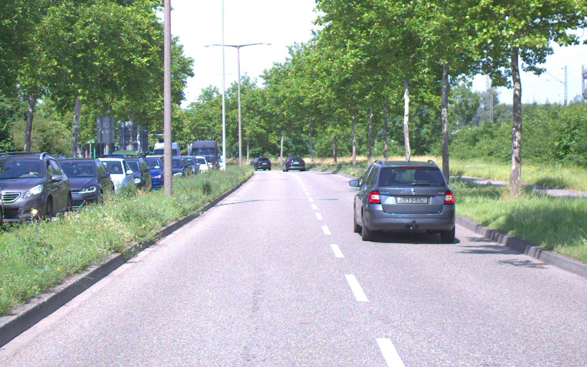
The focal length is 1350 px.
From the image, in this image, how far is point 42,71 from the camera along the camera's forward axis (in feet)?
198

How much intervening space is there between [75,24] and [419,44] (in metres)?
18.7

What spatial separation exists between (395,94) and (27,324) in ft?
227

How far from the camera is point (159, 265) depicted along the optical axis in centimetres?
1738

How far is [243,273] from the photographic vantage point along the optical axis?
1647cm

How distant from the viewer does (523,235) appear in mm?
23054

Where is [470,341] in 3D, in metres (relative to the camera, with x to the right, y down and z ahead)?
(1.40, 1.25, 10.74)

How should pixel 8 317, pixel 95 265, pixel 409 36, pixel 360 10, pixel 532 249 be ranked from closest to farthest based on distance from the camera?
pixel 8 317 → pixel 95 265 → pixel 532 249 → pixel 360 10 → pixel 409 36

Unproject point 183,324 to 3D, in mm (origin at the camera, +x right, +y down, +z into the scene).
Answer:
(-938, 1191, 11486)

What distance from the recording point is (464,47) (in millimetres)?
46638

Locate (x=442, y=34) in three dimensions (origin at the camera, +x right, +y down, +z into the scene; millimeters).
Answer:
(4953, -4928, 44955)

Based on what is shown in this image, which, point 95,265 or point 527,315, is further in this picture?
point 95,265

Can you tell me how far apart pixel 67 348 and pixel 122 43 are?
2131 inches

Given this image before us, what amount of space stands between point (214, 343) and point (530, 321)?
3.31 m

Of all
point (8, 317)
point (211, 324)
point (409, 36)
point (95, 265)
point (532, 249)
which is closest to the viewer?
point (8, 317)

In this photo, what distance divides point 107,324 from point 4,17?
40.3 meters

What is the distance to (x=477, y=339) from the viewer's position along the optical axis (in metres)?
11.0

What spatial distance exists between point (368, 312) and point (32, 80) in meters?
49.2

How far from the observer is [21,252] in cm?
1481

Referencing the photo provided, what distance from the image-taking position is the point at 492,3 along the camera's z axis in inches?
1273

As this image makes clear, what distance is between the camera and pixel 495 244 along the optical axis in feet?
75.8

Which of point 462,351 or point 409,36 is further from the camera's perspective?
point 409,36

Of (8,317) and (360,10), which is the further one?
(360,10)
